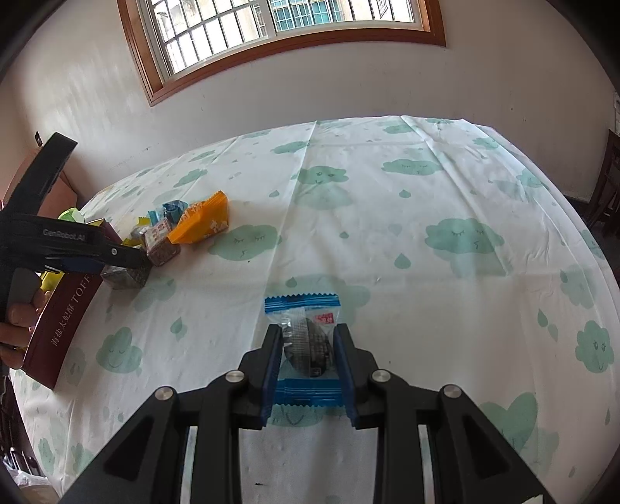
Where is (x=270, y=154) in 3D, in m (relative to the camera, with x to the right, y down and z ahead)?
(-0.053, -0.174, 0.333)

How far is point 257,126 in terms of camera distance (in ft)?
3.322

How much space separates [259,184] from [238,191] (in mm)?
26

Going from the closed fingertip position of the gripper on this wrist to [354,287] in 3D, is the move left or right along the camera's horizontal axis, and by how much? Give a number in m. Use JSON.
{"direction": "right", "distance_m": 0.030}

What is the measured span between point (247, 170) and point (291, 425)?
307mm

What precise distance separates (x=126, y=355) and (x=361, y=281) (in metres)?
0.194

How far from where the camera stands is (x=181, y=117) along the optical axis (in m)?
0.988

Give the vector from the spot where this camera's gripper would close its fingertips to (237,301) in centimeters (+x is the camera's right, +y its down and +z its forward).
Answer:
(-4.8, -1.4, 3.1)

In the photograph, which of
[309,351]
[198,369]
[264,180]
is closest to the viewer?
[309,351]

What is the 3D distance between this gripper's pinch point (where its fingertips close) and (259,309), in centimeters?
3.9

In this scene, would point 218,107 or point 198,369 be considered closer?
point 198,369

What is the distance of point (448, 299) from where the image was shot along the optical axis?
5.00 inches

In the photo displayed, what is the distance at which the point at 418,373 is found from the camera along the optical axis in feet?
0.343

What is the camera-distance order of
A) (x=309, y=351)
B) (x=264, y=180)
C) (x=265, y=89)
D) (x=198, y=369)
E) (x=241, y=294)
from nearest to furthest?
(x=309, y=351) → (x=198, y=369) → (x=241, y=294) → (x=264, y=180) → (x=265, y=89)

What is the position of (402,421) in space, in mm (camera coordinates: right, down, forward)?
(28, 44, 55)

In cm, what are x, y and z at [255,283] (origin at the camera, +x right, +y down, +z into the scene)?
(-3.5, 1.1, 16.7)

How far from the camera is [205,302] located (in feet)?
0.542

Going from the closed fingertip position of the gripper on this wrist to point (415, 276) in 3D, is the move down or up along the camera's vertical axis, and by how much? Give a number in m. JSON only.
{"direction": "up", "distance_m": 0.031}

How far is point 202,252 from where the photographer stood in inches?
8.07

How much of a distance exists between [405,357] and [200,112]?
4.458ft

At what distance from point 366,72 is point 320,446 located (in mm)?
1165

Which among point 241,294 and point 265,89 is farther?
point 265,89

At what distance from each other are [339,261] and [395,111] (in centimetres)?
105.7

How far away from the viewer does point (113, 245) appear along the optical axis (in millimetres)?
146

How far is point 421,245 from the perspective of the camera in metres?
0.159

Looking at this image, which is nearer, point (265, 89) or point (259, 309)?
point (259, 309)

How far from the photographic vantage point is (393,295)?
0.138 meters
